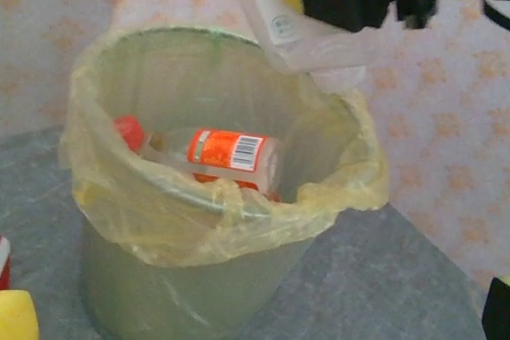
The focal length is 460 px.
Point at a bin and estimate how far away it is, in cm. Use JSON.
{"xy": [186, 255], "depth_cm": 31.0}
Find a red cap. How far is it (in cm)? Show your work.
Pixel: (133, 134)
Opposite edges: (121, 116), (141, 146)
Apparent span = √((141 - 121)² + (146 - 116)²) = 36 px
True span ≈ 2.8 cm
Distance = focal length · true span / apparent span = 460 · 2.8 / 36 = 35.8 cm
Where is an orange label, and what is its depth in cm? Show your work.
Pixel: (215, 147)
Opposite edges: (190, 144), (258, 154)
Apparent span = √((258 - 190)² + (154 - 144)²) = 69 px
True span ≈ 7.1 cm
Distance = focal length · true span / apparent span = 460 · 7.1 / 69 = 47.3 cm
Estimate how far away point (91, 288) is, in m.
0.466
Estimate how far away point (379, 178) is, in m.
0.381
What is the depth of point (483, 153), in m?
0.746
